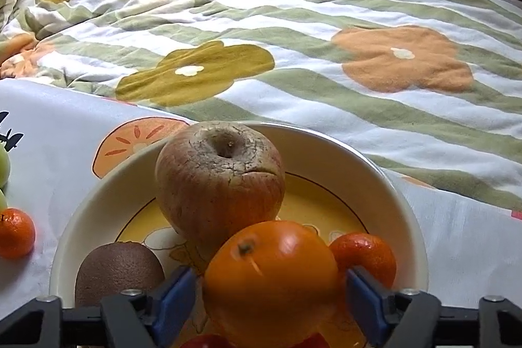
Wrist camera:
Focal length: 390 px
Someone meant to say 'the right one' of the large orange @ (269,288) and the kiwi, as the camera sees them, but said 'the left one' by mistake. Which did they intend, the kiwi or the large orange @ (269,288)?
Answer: the large orange
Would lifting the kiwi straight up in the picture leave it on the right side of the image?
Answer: no
